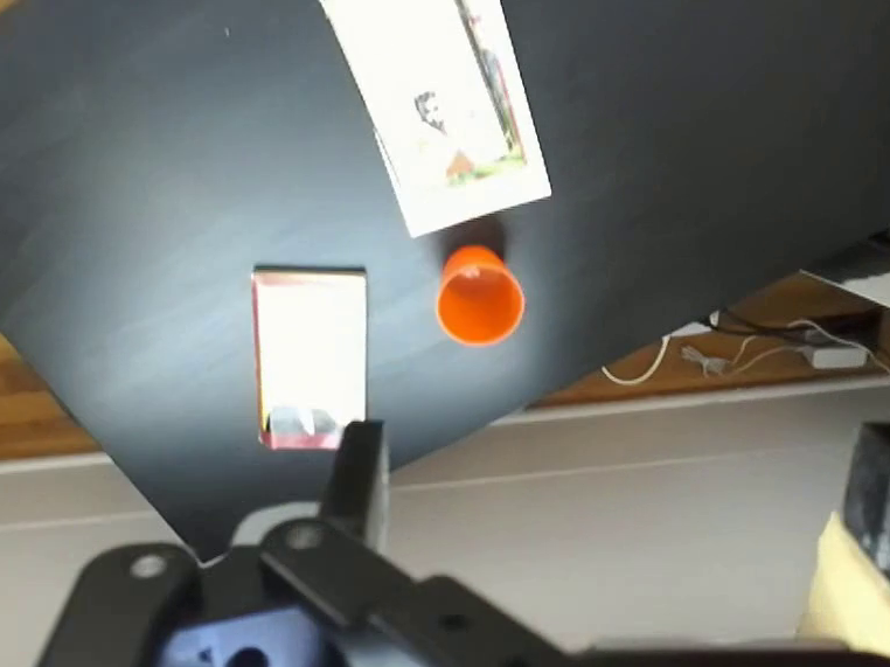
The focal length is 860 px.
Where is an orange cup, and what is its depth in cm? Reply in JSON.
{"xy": [480, 296], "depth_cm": 82.7}
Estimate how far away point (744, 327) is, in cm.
119.3
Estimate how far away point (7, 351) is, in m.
1.36
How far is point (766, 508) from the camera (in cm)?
114.4
